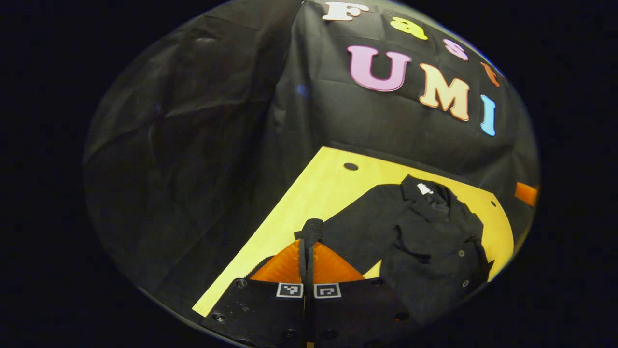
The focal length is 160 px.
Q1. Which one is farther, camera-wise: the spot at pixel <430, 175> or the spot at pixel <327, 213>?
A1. spot at pixel <430, 175>

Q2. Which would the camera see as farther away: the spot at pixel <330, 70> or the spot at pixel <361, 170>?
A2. spot at pixel <330, 70>

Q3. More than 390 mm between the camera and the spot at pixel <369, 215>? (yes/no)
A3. no

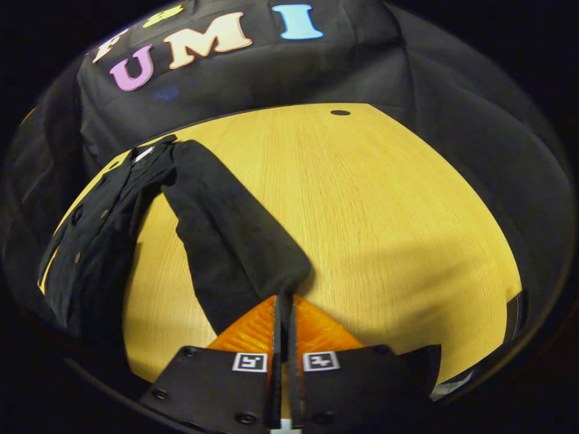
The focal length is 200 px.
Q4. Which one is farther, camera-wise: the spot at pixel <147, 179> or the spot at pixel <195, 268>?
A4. spot at pixel <147, 179>

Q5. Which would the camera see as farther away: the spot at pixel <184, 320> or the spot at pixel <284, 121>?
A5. spot at pixel <284, 121>

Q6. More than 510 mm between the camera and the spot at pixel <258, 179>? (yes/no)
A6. no

